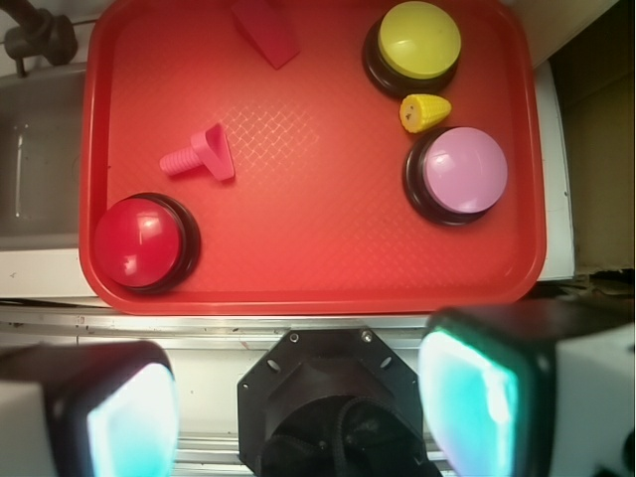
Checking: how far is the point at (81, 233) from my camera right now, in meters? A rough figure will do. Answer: 0.28
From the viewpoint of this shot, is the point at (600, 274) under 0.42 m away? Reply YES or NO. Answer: YES
